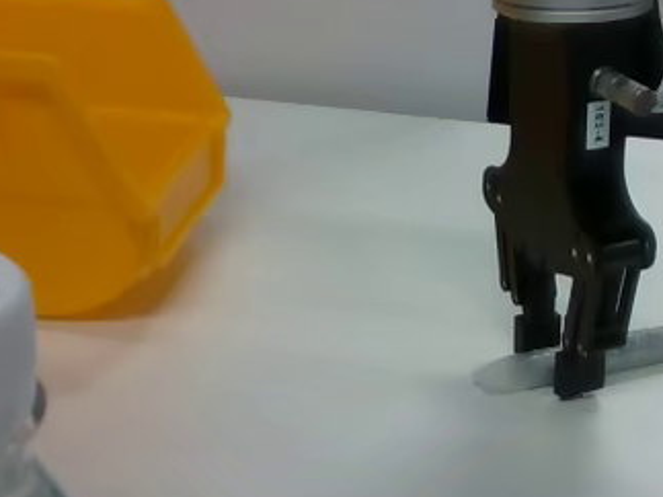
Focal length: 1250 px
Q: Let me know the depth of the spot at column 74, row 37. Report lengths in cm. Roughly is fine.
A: about 61 centimeters
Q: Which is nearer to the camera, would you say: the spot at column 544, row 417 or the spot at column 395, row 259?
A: the spot at column 544, row 417
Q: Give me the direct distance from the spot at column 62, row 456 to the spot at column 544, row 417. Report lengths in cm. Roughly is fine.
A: about 18 centimeters
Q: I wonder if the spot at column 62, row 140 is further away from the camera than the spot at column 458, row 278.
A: no
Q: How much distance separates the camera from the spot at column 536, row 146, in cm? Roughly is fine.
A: about 44 centimeters
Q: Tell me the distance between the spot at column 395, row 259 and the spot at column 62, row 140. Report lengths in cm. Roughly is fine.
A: about 19 centimeters
